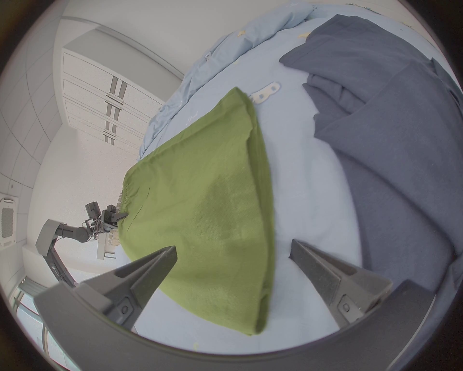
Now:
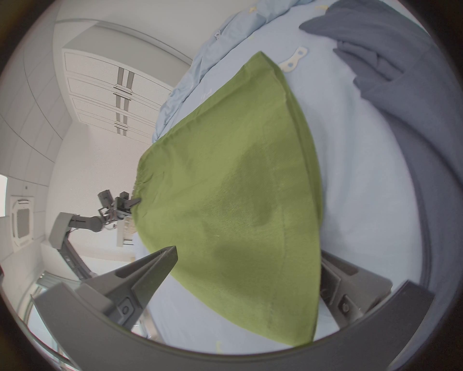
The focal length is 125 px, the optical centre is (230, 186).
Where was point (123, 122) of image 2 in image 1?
[112, 131]
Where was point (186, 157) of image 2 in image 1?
[169, 177]
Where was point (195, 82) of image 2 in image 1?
[184, 100]
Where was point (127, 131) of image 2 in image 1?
[115, 140]
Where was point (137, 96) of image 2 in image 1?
[128, 107]
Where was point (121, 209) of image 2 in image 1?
[108, 222]
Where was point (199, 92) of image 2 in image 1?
[186, 111]
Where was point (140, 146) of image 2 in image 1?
[128, 157]
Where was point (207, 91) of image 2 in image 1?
[193, 113]
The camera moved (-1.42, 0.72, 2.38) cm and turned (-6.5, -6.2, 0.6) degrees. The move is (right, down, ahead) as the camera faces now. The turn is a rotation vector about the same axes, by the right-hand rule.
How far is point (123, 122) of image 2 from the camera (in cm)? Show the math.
In image 1: (112, 131)
Lens distortion: too large to triangulate
Depth ≈ 142.2 cm
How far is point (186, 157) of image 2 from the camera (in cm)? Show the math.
In image 1: (169, 177)
Lens distortion: small
Without the rotation = (169, 177) rotated by (6.5, 6.2, -0.6) degrees = (184, 164)
Disparity in y = 164 - 157 = 7 px, too small to triangulate
Depth ≈ 18.7 cm
